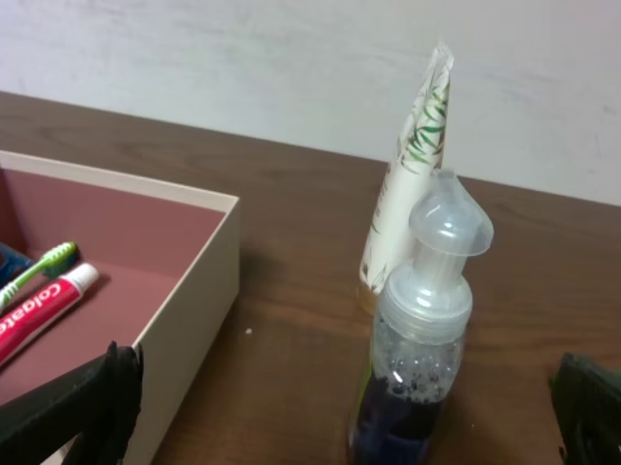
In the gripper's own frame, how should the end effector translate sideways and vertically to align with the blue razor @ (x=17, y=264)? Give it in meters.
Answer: left 0.255 meters, down 0.086 meters
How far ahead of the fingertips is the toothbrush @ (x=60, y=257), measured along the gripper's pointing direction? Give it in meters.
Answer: about 0.215 meters
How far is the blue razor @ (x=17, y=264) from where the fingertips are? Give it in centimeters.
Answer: about 34.0 centimeters
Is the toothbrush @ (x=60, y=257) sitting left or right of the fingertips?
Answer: left
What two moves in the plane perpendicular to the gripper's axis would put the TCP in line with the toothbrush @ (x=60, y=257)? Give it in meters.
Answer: left 0.225 meters, down 0.084 meters
